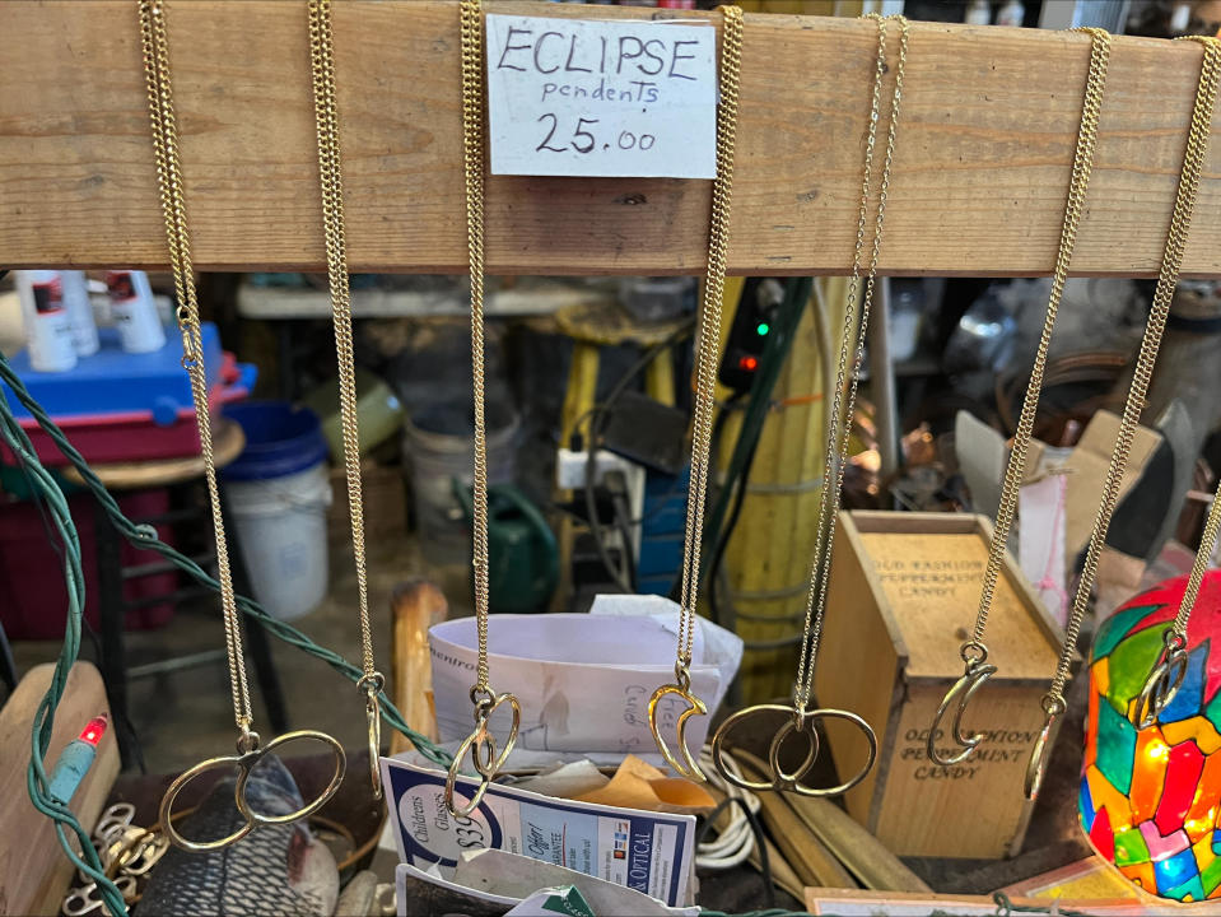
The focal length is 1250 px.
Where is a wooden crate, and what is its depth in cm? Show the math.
Position in the image: (914, 673)
Opposite edges: (907, 515), (960, 856)
Size in pixels = √((960 − 907)² + (856 − 515)²) = 345 px
Actual size ≈ 15.3 cm
Depth = focal length × actual size / size in pixels = 1250 × 15.3 / 345 = 55.4 cm
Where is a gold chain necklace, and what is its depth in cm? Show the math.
Position in the image: (833, 465)
Opposite edges: (788, 790), (896, 19)
Size in pixels = √((896 − 788)² + (790 − 19)²) = 779 px
Actual size ≈ 29.2 cm
Depth = focal length × actual size / size in pixels = 1250 × 29.2 / 779 = 46.9 cm
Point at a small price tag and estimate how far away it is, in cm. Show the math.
Position in the image: (601, 98)
Opposite edges: (489, 88), (716, 106)
Size in pixels = √((716 − 489)² + (106 − 88)²) = 228 px
Actual size ≈ 7.0 cm
Depth = focal length × actual size / size in pixels = 1250 × 7.0 / 228 = 38.4 cm
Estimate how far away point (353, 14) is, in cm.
37.9
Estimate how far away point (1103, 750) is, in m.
0.48
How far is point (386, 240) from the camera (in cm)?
40.2
